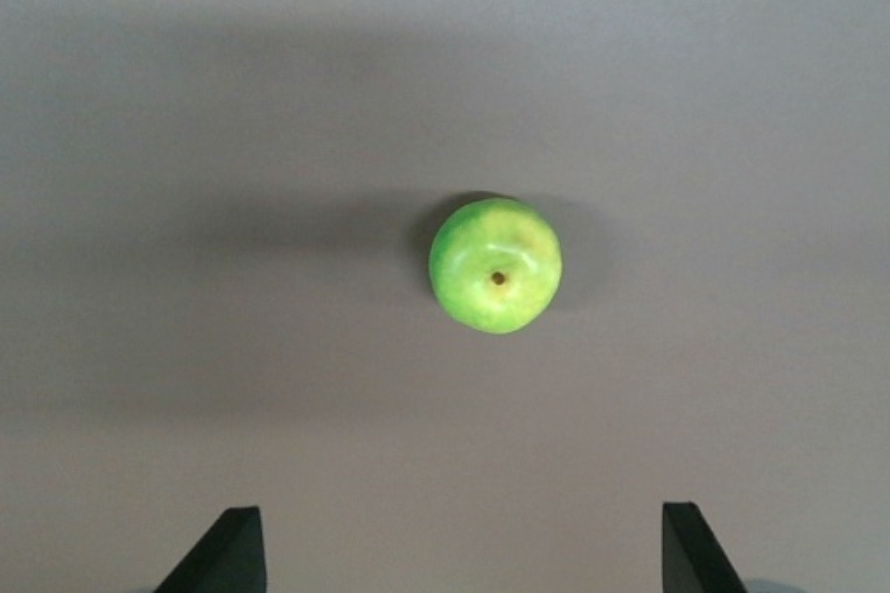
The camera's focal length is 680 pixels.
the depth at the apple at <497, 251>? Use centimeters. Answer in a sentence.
That's 39.7 cm.
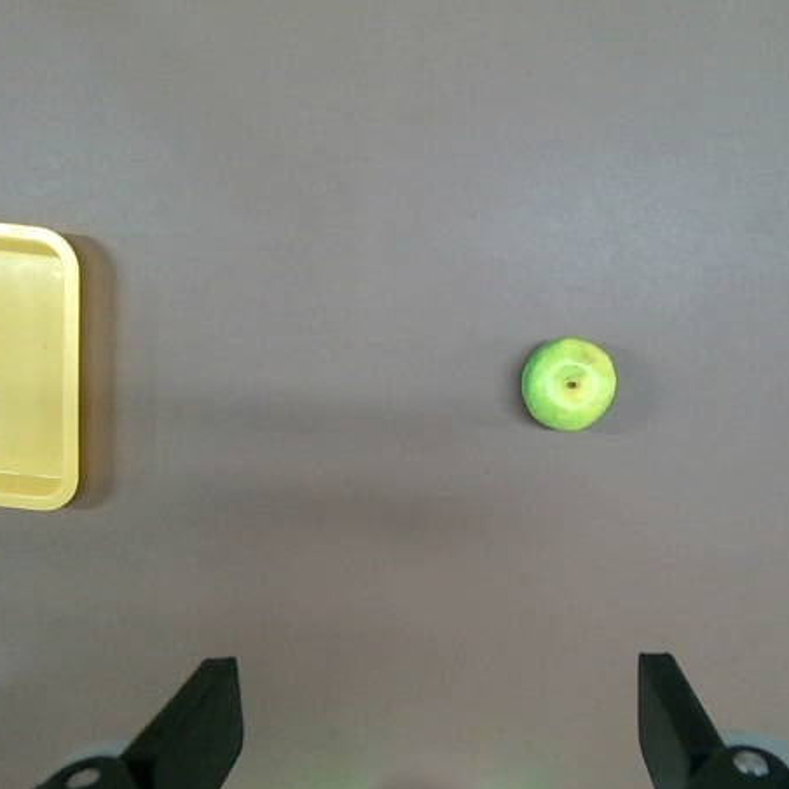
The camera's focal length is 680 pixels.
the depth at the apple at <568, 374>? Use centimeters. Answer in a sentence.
That's 57.1 cm.
